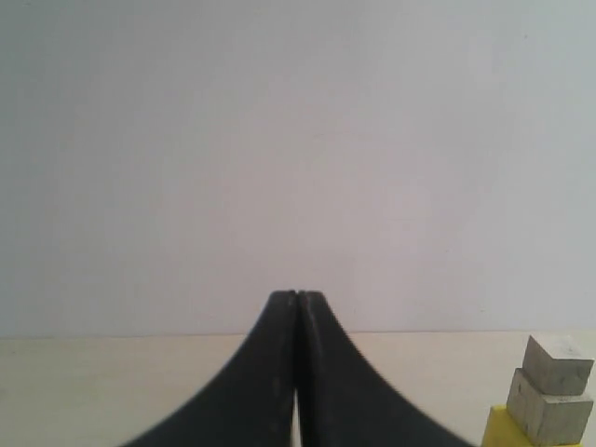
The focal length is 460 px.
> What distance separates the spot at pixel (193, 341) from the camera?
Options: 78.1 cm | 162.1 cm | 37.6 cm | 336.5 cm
78.1 cm
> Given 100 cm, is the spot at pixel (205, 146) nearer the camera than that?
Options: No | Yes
Yes
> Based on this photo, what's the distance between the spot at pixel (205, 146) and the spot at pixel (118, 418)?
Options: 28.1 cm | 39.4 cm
39.4 cm
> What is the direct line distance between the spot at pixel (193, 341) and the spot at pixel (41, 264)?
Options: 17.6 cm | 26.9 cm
26.9 cm
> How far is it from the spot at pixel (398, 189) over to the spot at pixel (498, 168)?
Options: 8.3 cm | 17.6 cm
17.6 cm
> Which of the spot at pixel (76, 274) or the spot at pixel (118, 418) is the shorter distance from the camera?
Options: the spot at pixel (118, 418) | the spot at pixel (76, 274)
the spot at pixel (118, 418)
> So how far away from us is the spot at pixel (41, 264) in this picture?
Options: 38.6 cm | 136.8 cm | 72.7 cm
72.7 cm
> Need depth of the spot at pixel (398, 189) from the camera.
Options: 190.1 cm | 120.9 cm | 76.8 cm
76.8 cm
